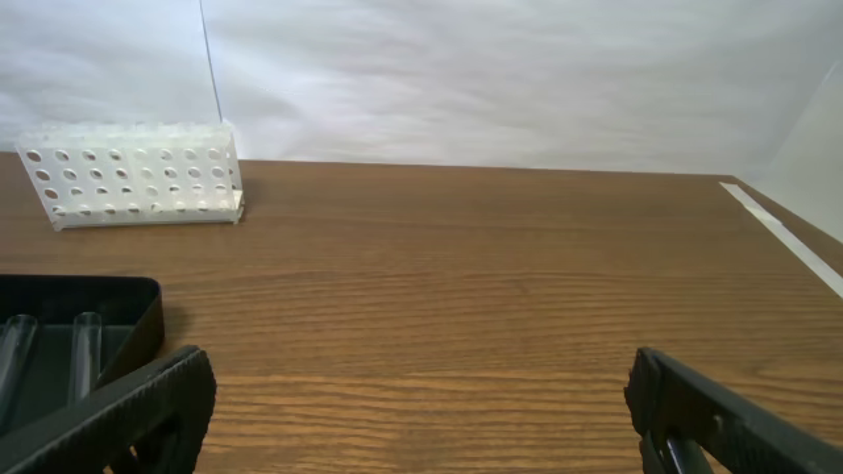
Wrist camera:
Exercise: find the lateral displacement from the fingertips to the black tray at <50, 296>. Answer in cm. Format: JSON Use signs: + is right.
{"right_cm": -28.0}
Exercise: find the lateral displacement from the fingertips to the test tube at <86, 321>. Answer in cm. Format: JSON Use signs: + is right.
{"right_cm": -25.9}
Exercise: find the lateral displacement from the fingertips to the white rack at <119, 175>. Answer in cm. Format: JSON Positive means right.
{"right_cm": -31.1}
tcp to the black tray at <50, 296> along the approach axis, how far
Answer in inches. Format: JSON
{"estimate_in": 5.9}
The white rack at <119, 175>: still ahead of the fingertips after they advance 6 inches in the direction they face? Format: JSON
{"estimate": true}
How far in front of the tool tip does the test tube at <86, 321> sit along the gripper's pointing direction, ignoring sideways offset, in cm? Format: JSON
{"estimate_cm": 14.6}
